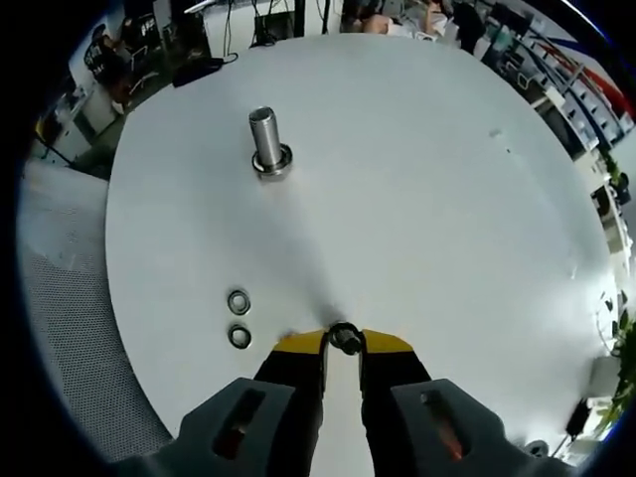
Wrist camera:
A string stretched from the spot at (319,353) to the spot at (484,211) would measure 0.223m.
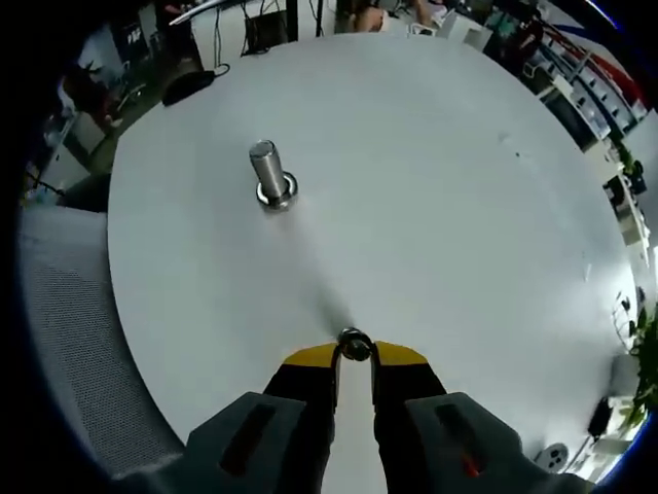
A string stretched from the spot at (298,192) to the spot at (426,126) would measure 0.186m.
